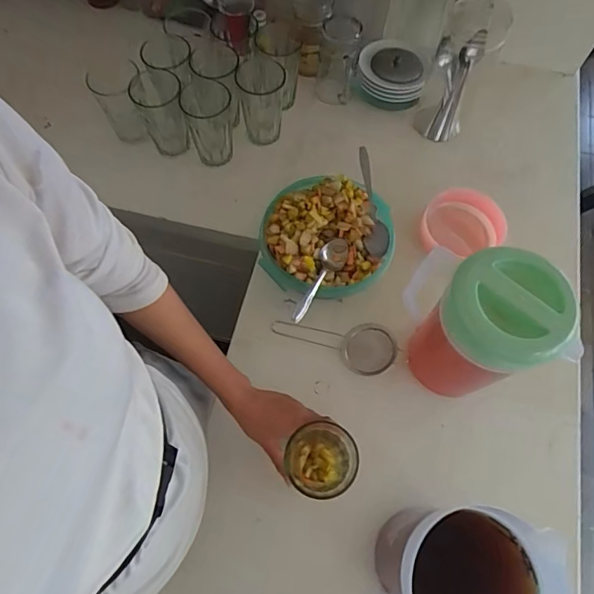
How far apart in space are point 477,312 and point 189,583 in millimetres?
478

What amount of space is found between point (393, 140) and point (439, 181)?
11.3 cm

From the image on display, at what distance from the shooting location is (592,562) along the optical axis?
4.222ft

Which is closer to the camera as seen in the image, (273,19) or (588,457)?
(273,19)

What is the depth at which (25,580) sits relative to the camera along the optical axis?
0.22 m

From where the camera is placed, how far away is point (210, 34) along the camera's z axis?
2.395 feet

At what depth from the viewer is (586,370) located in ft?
5.06

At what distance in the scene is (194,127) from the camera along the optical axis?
708 mm

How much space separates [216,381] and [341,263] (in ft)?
0.85

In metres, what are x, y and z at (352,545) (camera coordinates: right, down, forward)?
(0.068, 0.301, 0.550)

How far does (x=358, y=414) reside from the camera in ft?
2.06

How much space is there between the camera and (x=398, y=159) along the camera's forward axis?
2.778 ft

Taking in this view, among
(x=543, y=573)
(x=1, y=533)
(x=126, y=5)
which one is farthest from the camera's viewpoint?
(x=126, y=5)

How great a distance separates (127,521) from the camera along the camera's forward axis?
0.32 metres

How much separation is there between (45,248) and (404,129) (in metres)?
0.74

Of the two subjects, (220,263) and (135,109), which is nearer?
(135,109)

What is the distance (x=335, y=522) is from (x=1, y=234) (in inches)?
19.81

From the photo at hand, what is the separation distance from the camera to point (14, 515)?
21.6 centimetres

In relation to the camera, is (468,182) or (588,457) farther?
(588,457)

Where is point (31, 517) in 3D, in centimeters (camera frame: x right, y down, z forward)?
(-13.1, 10.9, 22.5)

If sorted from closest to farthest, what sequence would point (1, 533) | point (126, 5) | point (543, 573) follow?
point (1, 533)
point (543, 573)
point (126, 5)

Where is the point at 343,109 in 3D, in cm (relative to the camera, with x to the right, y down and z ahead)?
(8.6, -34.4, 83.4)

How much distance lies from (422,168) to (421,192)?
0.05m
